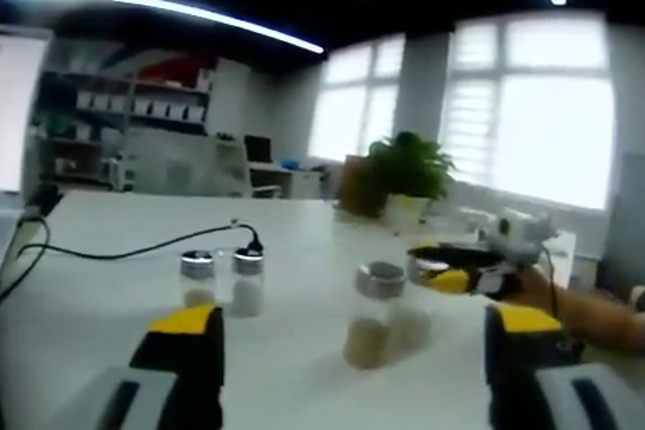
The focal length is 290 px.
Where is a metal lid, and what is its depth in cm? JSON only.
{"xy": [377, 279], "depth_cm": 28.6}
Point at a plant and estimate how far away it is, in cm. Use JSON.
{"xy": [411, 165], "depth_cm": 107.5}
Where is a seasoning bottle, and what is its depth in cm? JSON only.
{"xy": [199, 265], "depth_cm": 30.5}
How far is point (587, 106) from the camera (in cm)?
176.1
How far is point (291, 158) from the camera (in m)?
4.885
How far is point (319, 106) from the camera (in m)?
4.470
